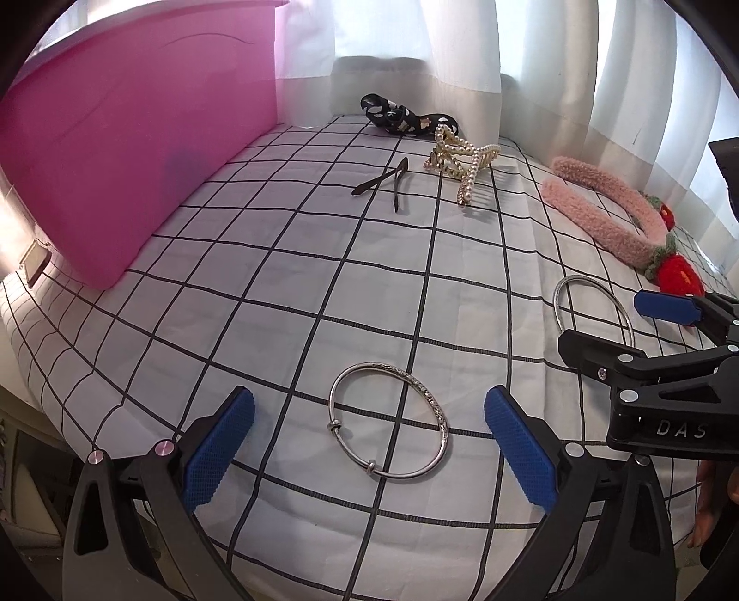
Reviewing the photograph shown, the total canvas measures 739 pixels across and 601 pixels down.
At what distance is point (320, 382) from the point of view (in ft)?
0.382

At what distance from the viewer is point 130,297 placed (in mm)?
143

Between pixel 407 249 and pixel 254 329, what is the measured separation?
0.312 feet

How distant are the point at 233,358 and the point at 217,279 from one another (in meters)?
0.056

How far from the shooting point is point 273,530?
0.079 metres

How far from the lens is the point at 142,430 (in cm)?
9.6

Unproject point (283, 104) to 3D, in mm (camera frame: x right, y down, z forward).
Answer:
(-108, -258, 272)

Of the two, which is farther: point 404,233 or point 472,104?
point 472,104

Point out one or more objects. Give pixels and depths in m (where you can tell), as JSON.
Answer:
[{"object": "checked bed sheet", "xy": [259, 259], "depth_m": 0.158}, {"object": "beaded bangle", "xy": [389, 422]}, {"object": "pink bin", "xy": [130, 153]}]

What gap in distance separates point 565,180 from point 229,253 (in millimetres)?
336

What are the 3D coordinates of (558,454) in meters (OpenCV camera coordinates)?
(0.054, 0.042, 0.060)

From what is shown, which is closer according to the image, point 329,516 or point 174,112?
point 329,516

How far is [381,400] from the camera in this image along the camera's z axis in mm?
112

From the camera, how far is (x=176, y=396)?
0.109m

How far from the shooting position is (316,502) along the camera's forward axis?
0.087 metres

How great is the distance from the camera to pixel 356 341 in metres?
0.128

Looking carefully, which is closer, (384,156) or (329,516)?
(329,516)

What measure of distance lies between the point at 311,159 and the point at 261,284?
153 mm
